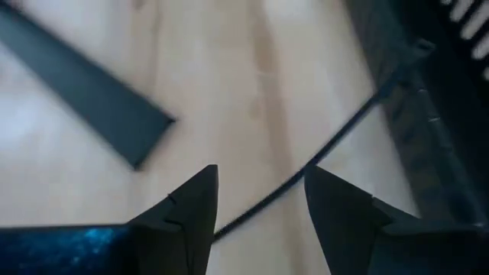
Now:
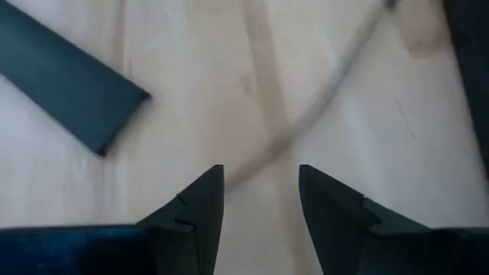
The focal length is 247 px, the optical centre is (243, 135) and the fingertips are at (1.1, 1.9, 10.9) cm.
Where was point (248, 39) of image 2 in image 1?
[257, 69]
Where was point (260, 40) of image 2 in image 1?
[268, 71]
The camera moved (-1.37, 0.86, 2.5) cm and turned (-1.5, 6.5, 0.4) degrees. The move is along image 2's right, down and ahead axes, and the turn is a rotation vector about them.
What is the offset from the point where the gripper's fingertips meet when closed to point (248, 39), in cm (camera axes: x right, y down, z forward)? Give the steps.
Same point in image 1: (257, 69)
Lens distortion: small
Without the rotation = (257, 69) rotated by (1.5, -6.5, -0.4) degrees = (228, 62)
Shift in y = 62 - 39 = 23 px
Pixels from centre = 62 - 135 = -73 px
Depth = (focal length * move down - pixels from centre * move ahead) / shift = (247 * 0.86 - (-73) * 2.5) / 23 = (212.42 - (-182.5)) / 23 = 394.92 / 23 = 17.2 cm
Right of the camera = (x - centre x) * depth / focal length = (248 - 243) * 17.2 / 247 = 0.3 cm
Down from the camera = (y - centre y) * depth / focal length = (39 - 135) * 17.2 / 247 = -6.7 cm
From the fingertips = (right, down, depth) - fingertips = (0.3, -6.7, 17.2) - (1.1, 1.9, 10.9) = (-0.8, -8.6, 6.3) cm
Is that point where the fingertips would close? no
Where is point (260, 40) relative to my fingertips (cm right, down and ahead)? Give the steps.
Same point in image 1: (268, 71)
Lens distortion: small
Without the rotation = (268, 71) rotated by (1.5, -6.5, -0.4) degrees = (239, 64)
Shift in y = 64 - 40 = 24 px
Pixels from centre = 64 - 135 = -71 px
Depth = (focal length * move down - pixels from centre * move ahead) / shift = (247 * 0.86 - (-71) * 2.5) / 24 = (212.42 - (-177.5)) / 24 = 389.92 / 24 = 16.2 cm
Right of the camera = (x - centre x) * depth / focal length = (260 - 243) * 16.2 / 247 = 1.1 cm
Down from the camera = (y - centre y) * depth / focal length = (40 - 135) * 16.2 / 247 = -6.2 cm
From the fingertips = (right, down, depth) - fingertips = (1.1, -6.2, 16.2) - (1.1, 1.9, 10.9) = (0.0, -8.1, 5.3) cm
Is that point where the fingertips would close? no
